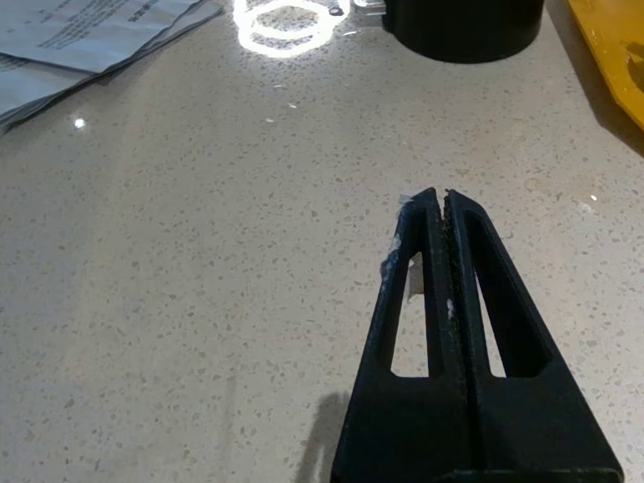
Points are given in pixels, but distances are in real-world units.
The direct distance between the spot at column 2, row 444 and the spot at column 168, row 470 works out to 9.0 centimeters.
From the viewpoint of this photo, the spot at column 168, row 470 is 27.6 centimeters away.
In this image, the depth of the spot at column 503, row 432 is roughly 7.3 centimeters.
